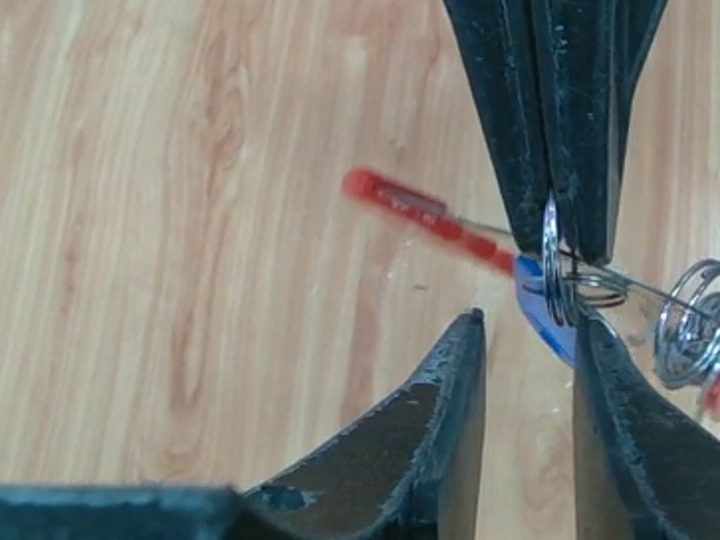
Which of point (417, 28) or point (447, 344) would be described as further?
point (417, 28)

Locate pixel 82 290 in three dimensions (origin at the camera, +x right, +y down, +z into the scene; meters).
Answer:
(-0.147, 0.011, 0.508)

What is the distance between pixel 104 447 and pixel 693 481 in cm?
44.4

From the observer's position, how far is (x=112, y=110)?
52.4 centimetres

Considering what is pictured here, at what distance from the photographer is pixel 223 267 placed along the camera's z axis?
1.577ft

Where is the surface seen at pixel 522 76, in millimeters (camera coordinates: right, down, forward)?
(21, -25, 109)

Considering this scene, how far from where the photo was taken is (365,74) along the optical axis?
47.2 centimetres

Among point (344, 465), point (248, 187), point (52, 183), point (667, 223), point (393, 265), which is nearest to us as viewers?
point (344, 465)

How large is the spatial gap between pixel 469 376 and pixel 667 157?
1.080 feet

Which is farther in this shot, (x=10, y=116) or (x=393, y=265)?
(x=10, y=116)

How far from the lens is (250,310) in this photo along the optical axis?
0.471 m

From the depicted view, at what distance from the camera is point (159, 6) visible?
20.70 inches

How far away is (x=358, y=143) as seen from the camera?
46.6cm

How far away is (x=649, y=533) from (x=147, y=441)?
441mm

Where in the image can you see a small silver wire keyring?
(556, 247)

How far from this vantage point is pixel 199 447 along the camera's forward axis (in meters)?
0.467

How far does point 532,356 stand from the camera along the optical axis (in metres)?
0.414

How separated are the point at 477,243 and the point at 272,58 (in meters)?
0.161
